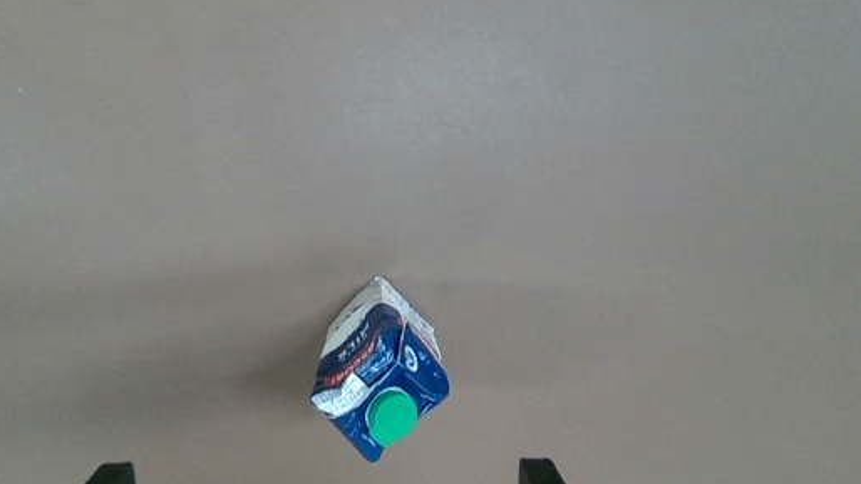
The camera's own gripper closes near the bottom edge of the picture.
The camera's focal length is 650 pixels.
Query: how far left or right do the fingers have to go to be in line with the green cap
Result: About 28mm to the right, I think.
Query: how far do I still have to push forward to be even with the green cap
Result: 247mm or so.
